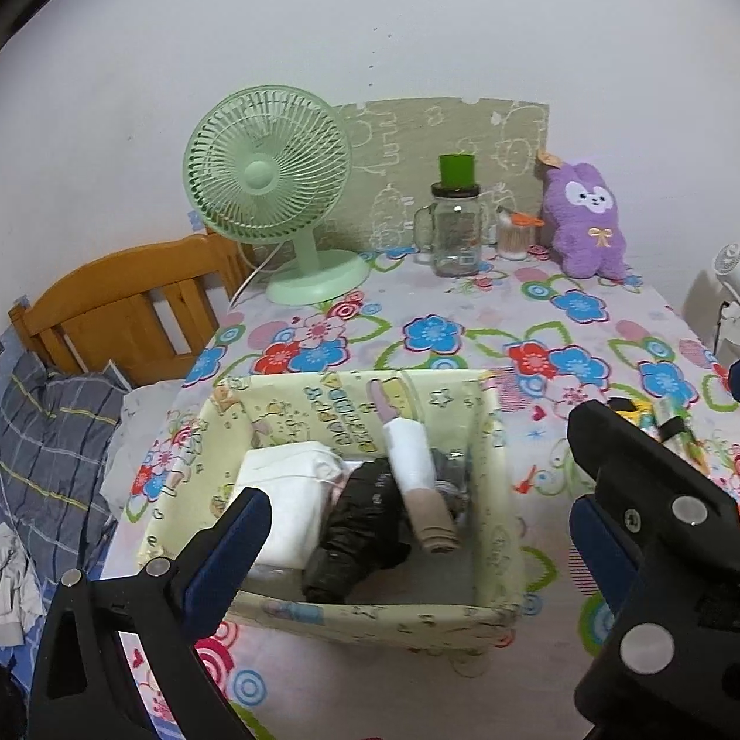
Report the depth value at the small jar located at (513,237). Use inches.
21.7

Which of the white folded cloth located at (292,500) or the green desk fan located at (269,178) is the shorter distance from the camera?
white folded cloth

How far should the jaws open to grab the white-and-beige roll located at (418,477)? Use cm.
2.2

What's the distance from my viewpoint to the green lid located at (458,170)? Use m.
0.435

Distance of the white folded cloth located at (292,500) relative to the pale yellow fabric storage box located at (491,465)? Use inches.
4.8

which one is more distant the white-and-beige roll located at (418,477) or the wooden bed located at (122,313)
wooden bed

